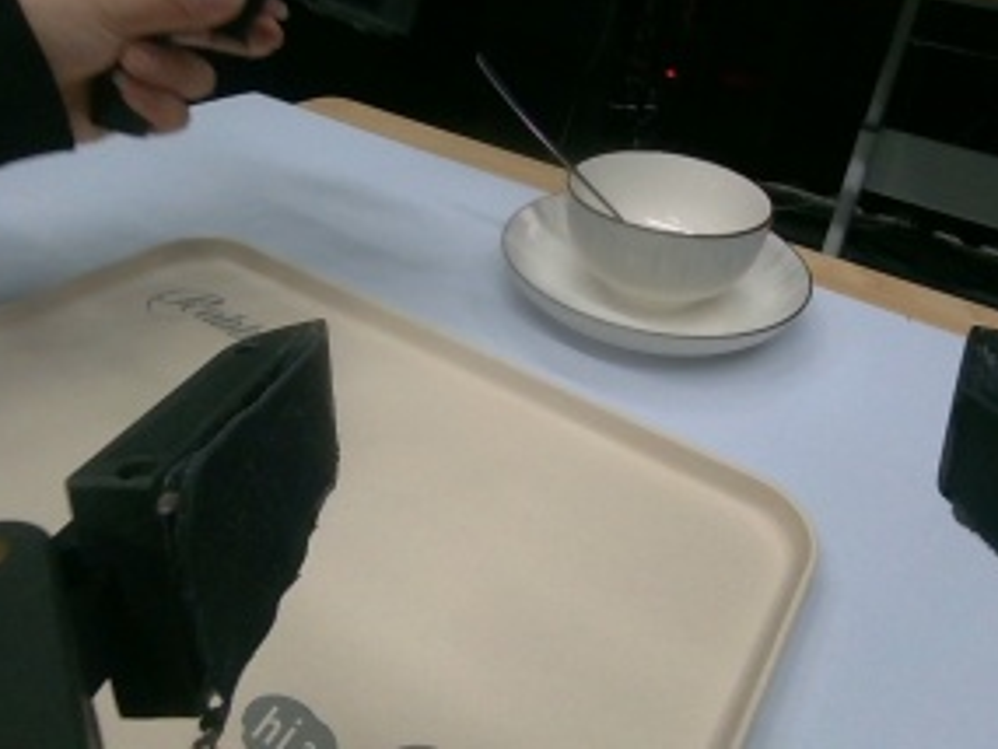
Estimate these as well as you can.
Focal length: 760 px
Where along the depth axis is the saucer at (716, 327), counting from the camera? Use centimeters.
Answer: About 42.2 centimeters.
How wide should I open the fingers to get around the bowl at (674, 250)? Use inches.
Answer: That'd be about 4.1 inches.
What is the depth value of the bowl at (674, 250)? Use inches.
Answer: 15.1 inches from the camera.
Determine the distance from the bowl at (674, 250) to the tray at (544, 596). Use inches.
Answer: I'd say 7.3 inches.
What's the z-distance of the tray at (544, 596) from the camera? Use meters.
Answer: That's 0.274 meters.
